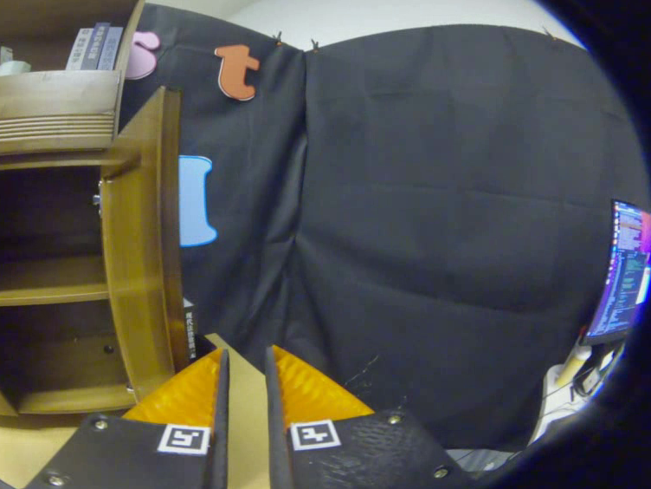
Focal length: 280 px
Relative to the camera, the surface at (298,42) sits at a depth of 103.8 centimetres.
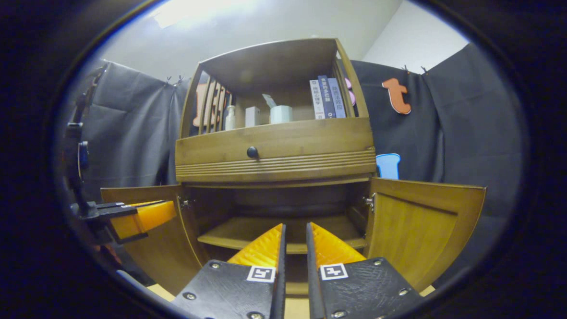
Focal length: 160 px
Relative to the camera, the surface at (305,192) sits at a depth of 65.0 centimetres.
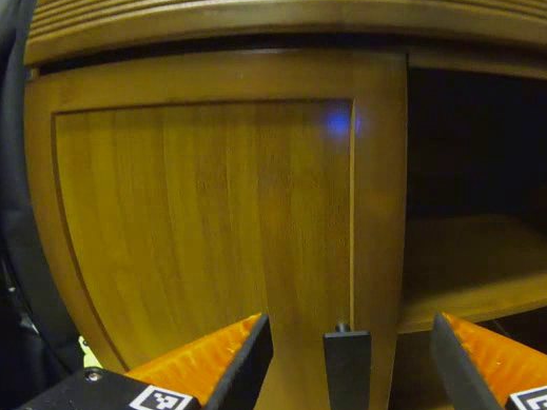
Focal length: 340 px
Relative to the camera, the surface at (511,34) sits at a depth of 13.9 centimetres.
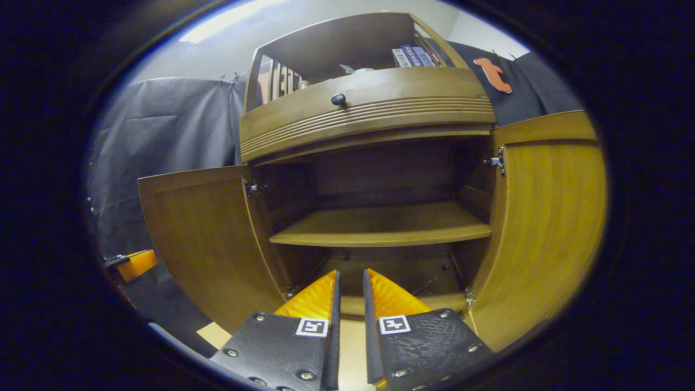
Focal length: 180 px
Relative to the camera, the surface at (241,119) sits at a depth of 34.3 centimetres.
